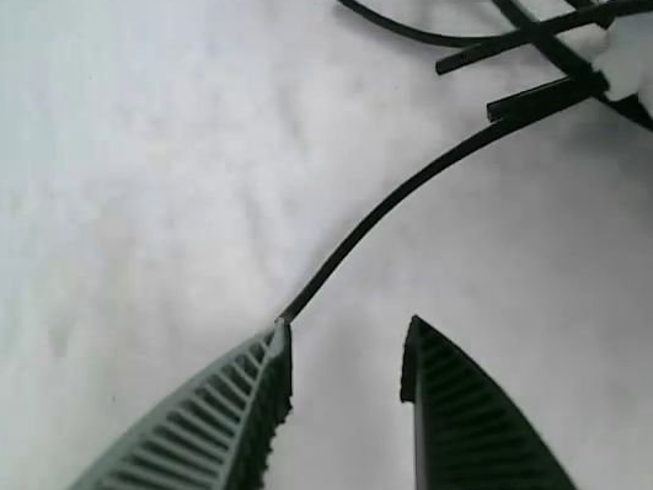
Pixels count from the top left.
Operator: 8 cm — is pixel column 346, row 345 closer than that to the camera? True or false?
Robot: False.
